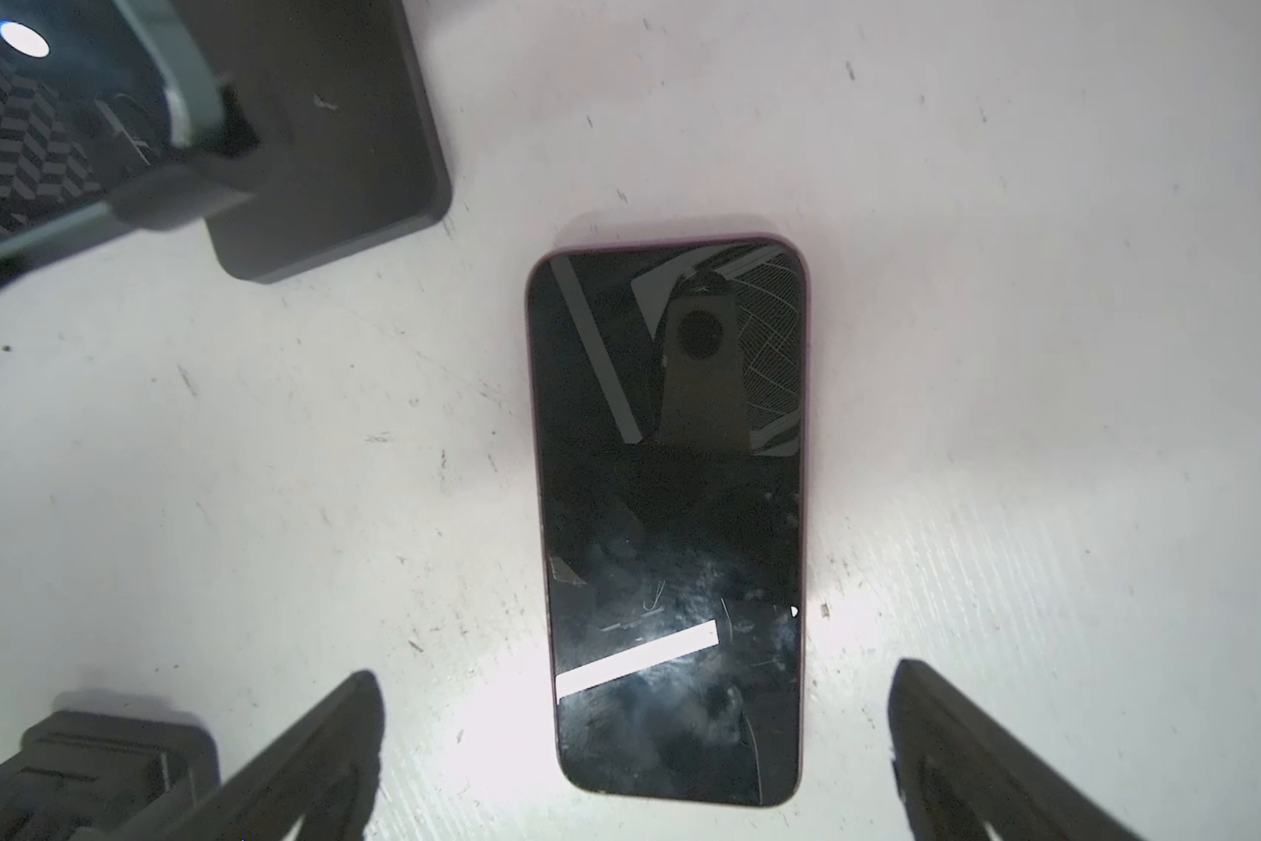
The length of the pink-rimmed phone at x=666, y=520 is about 14.5 cm.
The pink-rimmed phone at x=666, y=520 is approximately 6.9 cm in width.
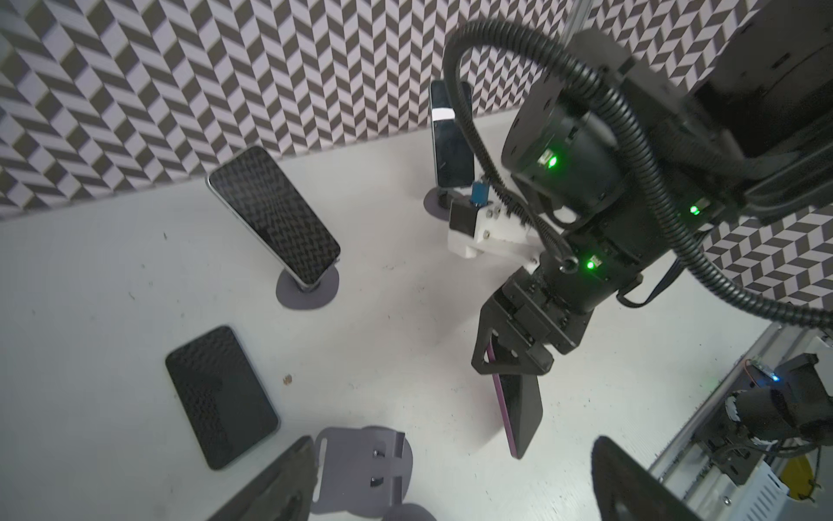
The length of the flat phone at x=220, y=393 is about 14.5 cm.
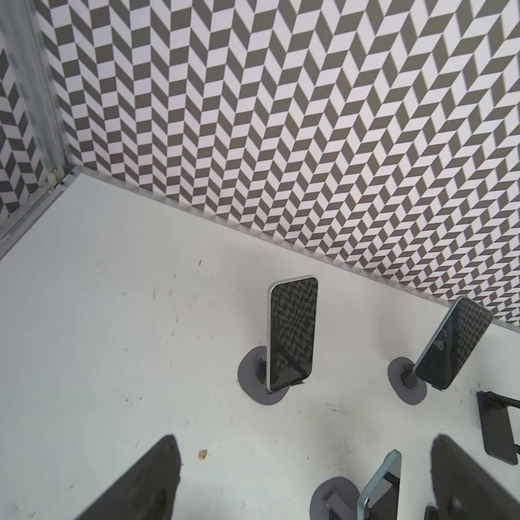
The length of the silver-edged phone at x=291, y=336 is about 14.8 cm.
